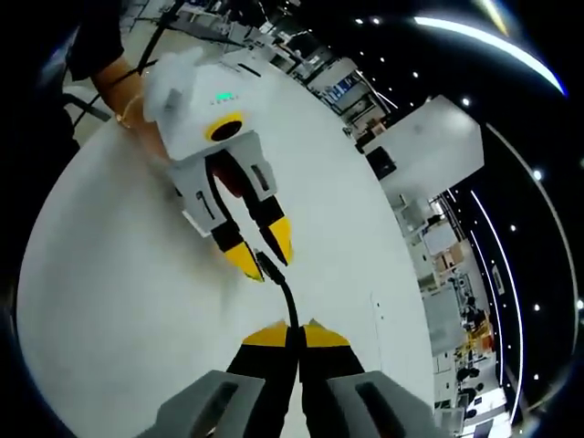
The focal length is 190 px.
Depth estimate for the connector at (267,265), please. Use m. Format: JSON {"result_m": 0.181}
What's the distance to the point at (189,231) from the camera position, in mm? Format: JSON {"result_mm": 191}
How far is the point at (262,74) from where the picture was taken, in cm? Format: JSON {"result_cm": 71.9}
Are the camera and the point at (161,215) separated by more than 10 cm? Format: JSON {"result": true}
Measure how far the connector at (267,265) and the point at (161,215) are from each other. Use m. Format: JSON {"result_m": 0.129}
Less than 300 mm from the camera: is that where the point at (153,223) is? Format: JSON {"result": true}
